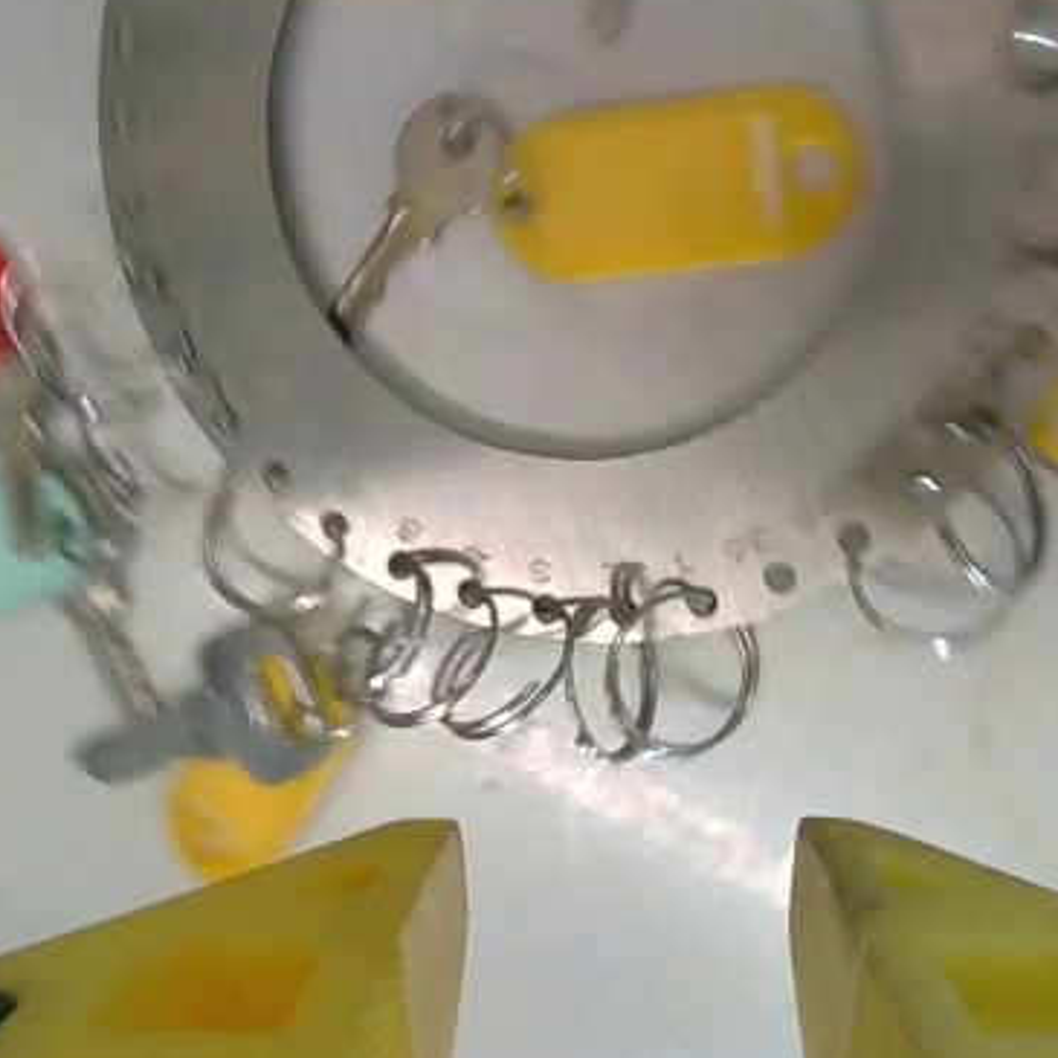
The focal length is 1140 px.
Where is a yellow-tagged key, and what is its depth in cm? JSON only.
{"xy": [740, 178], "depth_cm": 14.9}
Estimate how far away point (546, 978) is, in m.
0.18
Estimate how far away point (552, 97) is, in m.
0.15
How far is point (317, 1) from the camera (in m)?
0.16
